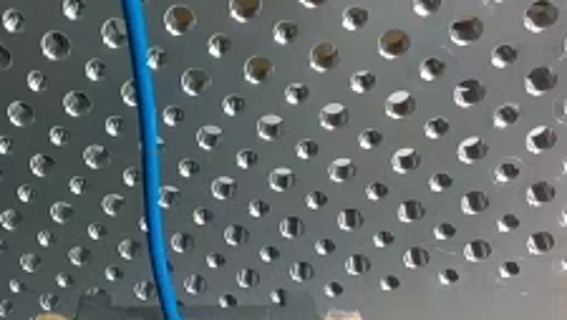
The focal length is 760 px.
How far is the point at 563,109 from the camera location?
244mm

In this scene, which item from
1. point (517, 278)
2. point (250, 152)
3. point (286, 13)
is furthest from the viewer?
point (517, 278)

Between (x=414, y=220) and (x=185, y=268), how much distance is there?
8.3 centimetres

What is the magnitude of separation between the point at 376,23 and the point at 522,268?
0.341 ft

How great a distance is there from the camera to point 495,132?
248mm

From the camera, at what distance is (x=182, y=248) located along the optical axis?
0.274 meters

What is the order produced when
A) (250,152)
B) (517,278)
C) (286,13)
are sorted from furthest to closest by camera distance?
(517,278)
(250,152)
(286,13)

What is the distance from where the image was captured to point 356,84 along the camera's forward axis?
243mm

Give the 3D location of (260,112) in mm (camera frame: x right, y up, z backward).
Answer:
(-7, 15, -245)

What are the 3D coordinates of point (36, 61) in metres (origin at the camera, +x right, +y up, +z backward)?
(-0.078, 0.031, -0.237)

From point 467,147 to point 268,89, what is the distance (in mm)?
68

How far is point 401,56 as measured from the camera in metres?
0.236

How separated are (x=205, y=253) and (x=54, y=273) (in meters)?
0.060

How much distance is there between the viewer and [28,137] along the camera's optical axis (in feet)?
0.822

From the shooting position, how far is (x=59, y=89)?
0.794ft

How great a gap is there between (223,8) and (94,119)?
57 mm

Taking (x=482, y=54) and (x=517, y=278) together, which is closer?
(x=482, y=54)

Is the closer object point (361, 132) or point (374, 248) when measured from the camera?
point (361, 132)

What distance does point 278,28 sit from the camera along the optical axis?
0.234 m

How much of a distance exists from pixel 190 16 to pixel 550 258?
147 mm

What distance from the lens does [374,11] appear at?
22.9 cm

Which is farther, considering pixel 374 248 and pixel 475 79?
pixel 374 248

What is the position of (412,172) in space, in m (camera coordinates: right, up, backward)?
(0.042, -0.004, -0.256)
